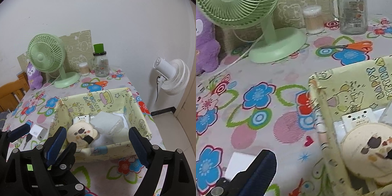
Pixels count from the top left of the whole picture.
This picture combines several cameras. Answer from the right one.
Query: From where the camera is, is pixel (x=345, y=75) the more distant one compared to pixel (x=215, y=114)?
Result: nope
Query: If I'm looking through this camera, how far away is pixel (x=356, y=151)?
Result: ~7.8 inches
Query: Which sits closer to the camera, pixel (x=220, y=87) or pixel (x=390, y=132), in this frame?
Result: pixel (x=390, y=132)
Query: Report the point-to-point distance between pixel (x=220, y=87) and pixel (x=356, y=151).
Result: ~15.1 inches
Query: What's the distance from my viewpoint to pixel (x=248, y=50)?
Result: ~20.6 inches
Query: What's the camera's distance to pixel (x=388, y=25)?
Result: ~18.7 inches
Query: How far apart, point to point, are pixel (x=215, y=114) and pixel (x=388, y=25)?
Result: ~20.3 inches
